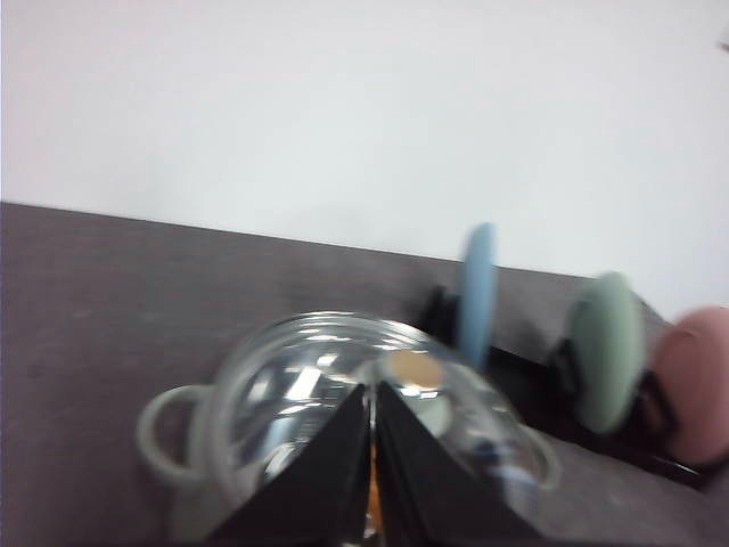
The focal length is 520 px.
Please report the distance between the lens and the surface at 228,254. Tell me briefly. That's 72.9 centimetres.
What is the depth value of the surface at 154,283? Tell me briefly. It's 62.7 centimetres away.
what's the real distance the surface at 55,405 to the surface at 228,254
Tell me briefly. It comes to 31.9 centimetres.
I'd like the distance from the camera to the surface at 680,30. Tell me briefly. The camera is 81.7 centimetres from the surface at 680,30.
What's the distance from my viewpoint to the surface at 55,405? Tell me briefly. It's 45.1 centimetres away.
At what distance from the camera does the surface at 279,202 appear? Tell me briefly. Its depth is about 78.7 centimetres.
distance from camera to the surface at 46,439? Tell me briefly. Depth: 42.2 centimetres.
From this vantage point, how far off is the surface at 13,347? Tell me briefly. The camera is 48.3 centimetres from the surface at 13,347.
